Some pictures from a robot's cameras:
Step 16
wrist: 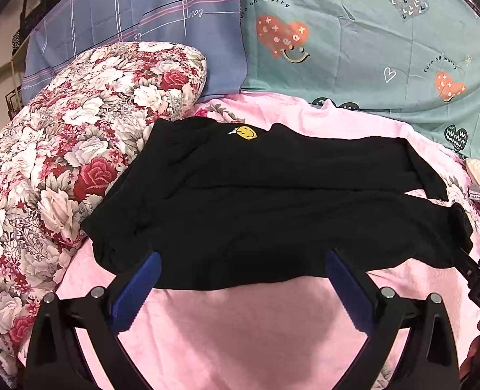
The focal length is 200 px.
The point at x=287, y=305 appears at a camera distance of 19.4 centimetres.
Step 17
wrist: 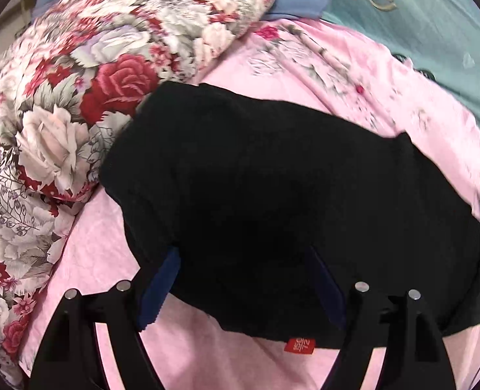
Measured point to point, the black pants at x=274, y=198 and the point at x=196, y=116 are 9.1 centimetres apart.
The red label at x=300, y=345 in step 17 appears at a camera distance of 9.9 centimetres.
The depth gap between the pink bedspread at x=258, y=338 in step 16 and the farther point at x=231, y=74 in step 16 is 31.1 centimetres.
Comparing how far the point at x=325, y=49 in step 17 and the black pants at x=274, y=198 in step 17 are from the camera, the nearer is the black pants at x=274, y=198 in step 17.
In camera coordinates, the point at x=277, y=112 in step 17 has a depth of 17.5 centimetres.
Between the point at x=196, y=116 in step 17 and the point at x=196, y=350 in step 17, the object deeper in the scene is the point at x=196, y=116 in step 17.
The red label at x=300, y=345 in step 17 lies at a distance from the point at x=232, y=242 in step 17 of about 8.5 centimetres.
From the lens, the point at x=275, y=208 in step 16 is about 27.1 centimetres away.
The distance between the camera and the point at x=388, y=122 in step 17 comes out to 21.3 centimetres.
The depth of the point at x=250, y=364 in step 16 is 14.8 centimetres.
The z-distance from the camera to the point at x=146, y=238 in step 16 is 22.7 centimetres.
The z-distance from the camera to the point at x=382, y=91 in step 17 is 23.7 centimetres.
